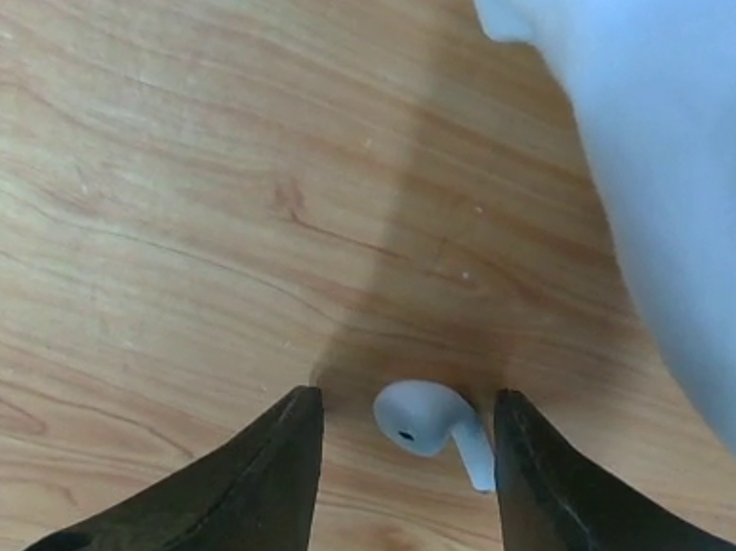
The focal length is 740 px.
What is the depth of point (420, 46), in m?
0.120
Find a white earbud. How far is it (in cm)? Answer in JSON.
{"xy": [420, 412], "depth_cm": 15.0}
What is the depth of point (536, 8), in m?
0.096
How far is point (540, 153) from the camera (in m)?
0.127
